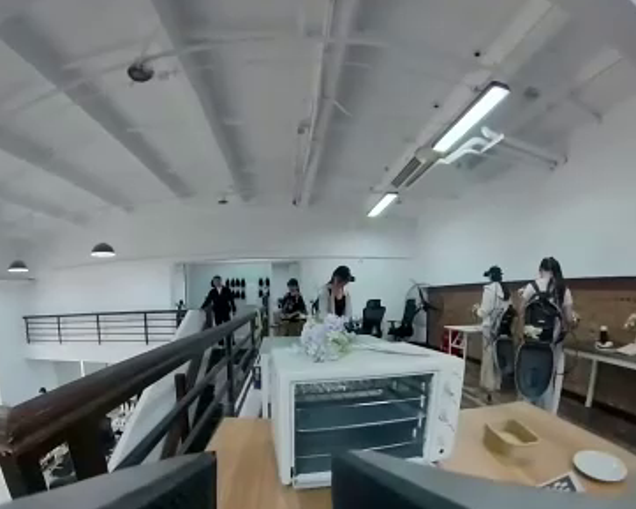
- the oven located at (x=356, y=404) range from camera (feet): 1.6
